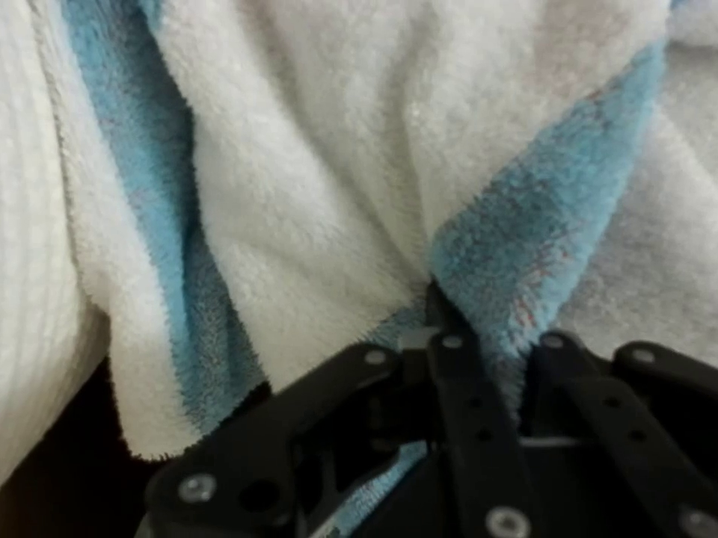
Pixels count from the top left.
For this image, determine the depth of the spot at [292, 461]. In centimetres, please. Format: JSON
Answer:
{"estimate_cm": 9.2}
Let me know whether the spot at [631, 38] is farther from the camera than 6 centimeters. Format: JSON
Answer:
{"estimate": true}
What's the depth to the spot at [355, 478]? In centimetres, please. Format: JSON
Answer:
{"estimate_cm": 11.7}
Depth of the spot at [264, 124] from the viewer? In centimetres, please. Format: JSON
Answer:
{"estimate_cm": 14.2}
